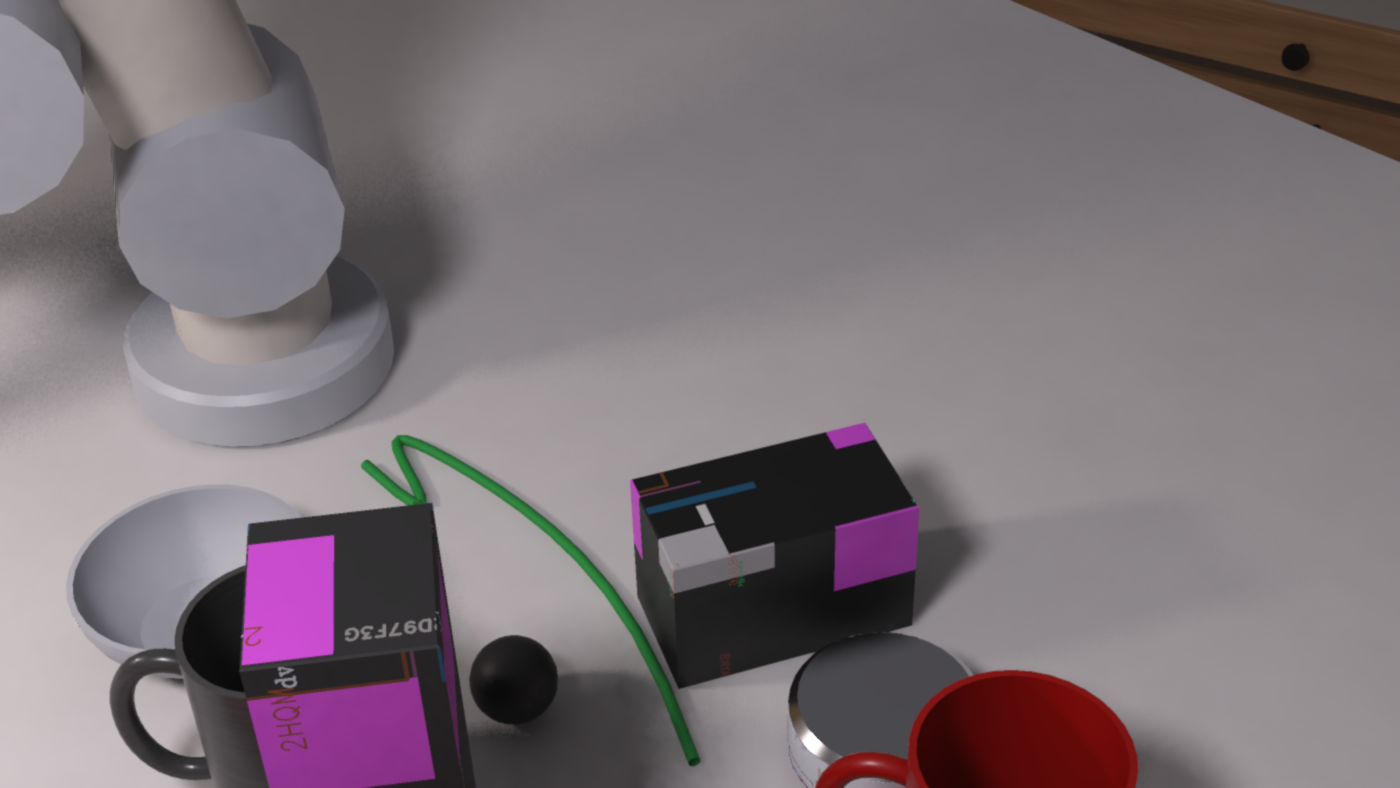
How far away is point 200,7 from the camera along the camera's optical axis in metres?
0.909

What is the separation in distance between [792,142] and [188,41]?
1.487ft

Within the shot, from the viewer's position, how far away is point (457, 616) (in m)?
0.927

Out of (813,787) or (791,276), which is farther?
(791,276)

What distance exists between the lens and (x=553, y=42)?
1.359 meters

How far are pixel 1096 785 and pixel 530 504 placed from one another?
1.140 feet

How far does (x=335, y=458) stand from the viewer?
1019 millimetres

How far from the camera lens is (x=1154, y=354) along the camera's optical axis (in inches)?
42.11

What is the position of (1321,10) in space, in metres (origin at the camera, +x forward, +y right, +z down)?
(2.079, 0.668, -0.412)

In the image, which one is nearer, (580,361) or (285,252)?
(285,252)

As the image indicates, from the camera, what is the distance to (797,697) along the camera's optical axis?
2.742 feet

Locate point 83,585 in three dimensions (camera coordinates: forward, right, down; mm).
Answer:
(905, -288, 90)

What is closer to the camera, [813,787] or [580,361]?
[813,787]

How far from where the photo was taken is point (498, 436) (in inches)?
40.54

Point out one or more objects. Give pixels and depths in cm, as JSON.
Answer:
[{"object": "box", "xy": [773, 552], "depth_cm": 85.2}, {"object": "ball", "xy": [513, 679], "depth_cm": 84.8}]

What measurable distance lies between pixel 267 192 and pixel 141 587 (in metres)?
0.201

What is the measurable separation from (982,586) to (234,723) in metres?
0.368

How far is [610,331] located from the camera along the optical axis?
1.098 meters
